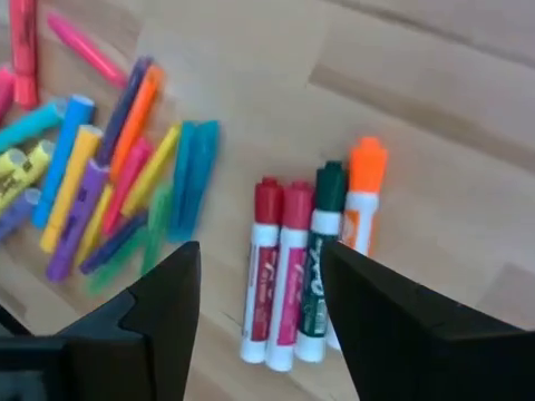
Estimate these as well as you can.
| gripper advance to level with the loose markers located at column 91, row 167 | 6.7 in |
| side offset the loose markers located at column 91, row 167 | 4.6 in left |
